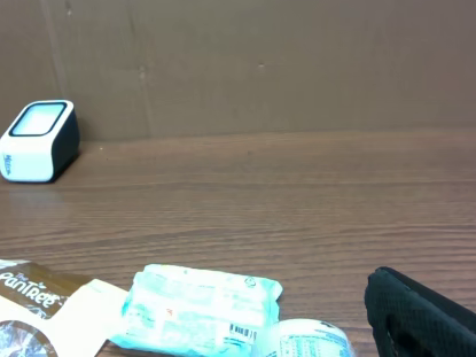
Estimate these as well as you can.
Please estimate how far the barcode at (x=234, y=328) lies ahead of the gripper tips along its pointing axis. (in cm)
11.7 cm
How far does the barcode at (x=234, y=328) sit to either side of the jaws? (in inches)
right by 1.2 in
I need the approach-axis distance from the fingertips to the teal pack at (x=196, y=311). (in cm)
13.3 cm
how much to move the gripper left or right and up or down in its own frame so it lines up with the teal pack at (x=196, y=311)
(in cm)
right by 0.5 cm and down by 15.8 cm
